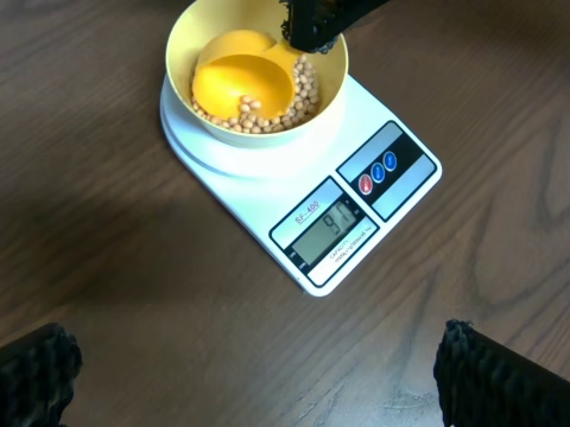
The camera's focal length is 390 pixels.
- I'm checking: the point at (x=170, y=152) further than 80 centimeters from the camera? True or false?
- false
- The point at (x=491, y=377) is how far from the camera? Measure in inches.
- It's roughly 3.1 inches from the lens.
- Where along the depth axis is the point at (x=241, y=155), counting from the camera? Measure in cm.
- It's 27.0 centimeters away.
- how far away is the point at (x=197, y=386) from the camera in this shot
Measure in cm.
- Close to 26.1 centimeters.
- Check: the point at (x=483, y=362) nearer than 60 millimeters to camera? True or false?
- false
